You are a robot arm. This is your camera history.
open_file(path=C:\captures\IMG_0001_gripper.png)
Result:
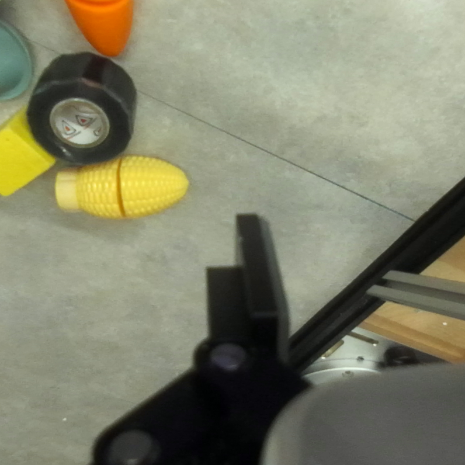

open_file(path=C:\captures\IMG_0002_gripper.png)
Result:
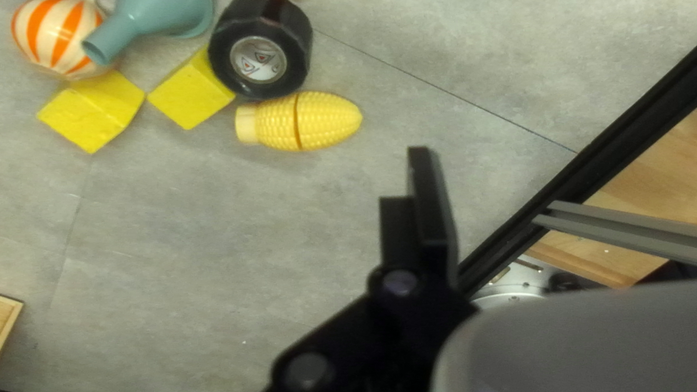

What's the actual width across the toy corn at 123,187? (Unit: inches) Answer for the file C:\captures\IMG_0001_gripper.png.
1.4
